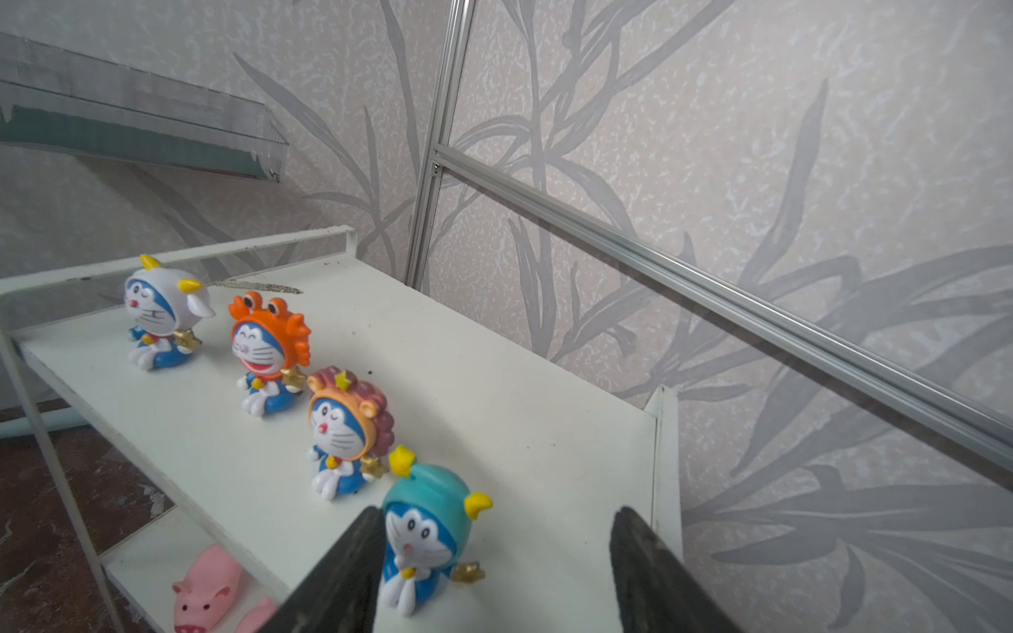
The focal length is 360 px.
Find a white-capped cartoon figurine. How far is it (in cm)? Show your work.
Position in the image: (166, 299)
Edges: (136, 364), (183, 271)
Span in the image = sqrt((183 - 136)**2 + (364 - 271)**2) = 104 px
Physical span ~ 4.7 cm
Depth = focal length * physical span / span in the image = 360 * 4.7 / 104 = 16.3 cm
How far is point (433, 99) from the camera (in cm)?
69.8
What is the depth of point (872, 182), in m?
0.331
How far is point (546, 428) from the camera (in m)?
0.210
